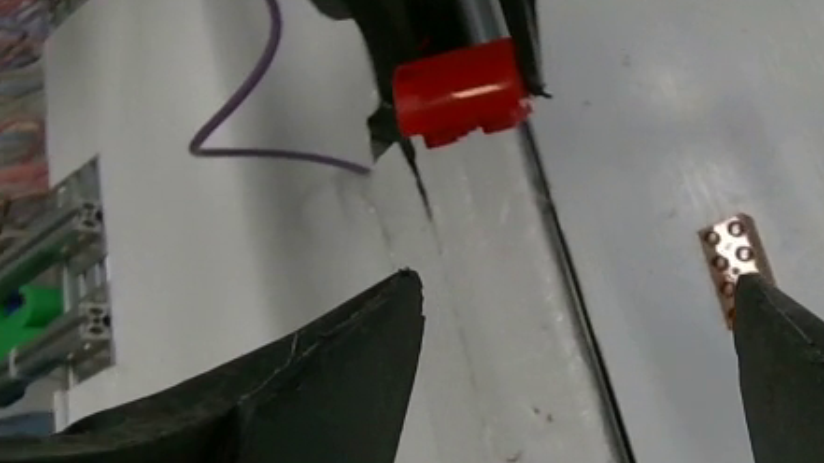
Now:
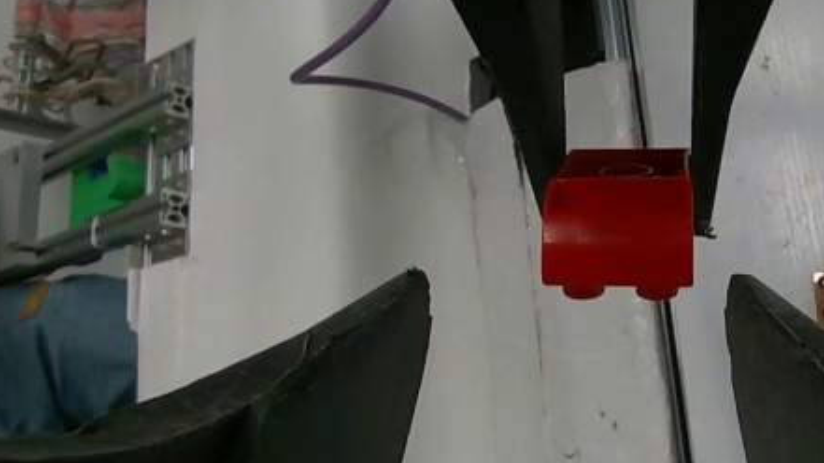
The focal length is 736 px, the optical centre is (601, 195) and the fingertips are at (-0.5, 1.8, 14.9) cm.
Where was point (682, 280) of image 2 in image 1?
[518, 115]
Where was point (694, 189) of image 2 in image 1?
[514, 49]
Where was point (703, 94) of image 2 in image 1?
out of view
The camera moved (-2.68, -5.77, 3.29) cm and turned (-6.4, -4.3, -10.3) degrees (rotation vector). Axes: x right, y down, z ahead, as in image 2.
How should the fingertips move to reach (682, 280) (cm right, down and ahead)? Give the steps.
Same point in image 1: (518, 115)
Lens distortion: small
With the camera's turn undone = (518, 115) rotated by (6.4, 4.3, 10.3) degrees = (596, 23)
Parallax in y = 23 - 280 = -257 px
Pixels from centre = 23 - 195 = -172 px
Depth = (focal length × move down - pixels from centre × move ahead) / parallax = (736 × (-5.77) - (-172) × 3.29) / (-257) = (-4246.72 - (-565.88)) / (-257) = -3680.84 / (-257) = 14.3 cm
Right of the camera = (x - centre x) × depth / focal length = (682 - 601) × 14.3 / 736 = 1.6 cm
Down from the camera = (y - centre y) × depth / focal length = (280 - 195) × 14.3 / 736 = 1.7 cm
From the fingertips = (right, down, depth) - fingertips = (1.6, 1.7, 14.3) - (-0.5, 1.8, 14.9) = (2.1, -0.1, -0.6) cm
Is that point where the fingertips would close? maybe
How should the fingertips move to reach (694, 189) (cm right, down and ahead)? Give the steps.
Same point in image 1: (514, 49)
Lens distortion: small
With the camera's turn undone = (514, 49) rotated by (6.4, 4.3, 10.3) degrees = (603, -46)
Parallax in y = -46 - 189 = -235 px
Pixels from centre = -46 - 195 = -241 px
Depth = (focal length × move down - pixels from centre × move ahead) / parallax = (736 × (-5.77) - (-241) × 3.29) / (-235) = (-4246.72 - (-792.89)) / (-235) = -3453.83 / (-235) = 14.7 cm
Right of the camera = (x - centre x) × depth / focal length = (694 - 601) × 14.7 / 736 = 1.9 cm
Down from the camera = (y - centre y) × depth / focal length = (189 - 195) × 14.7 / 736 = -0.1 cm
From the fingertips = (right, down, depth) - fingertips = (1.9, -0.1, 14.7) - (-0.5, 1.8, 14.9) = (2.4, -1.9, -0.2) cm
Is that point where the fingertips would close? maybe
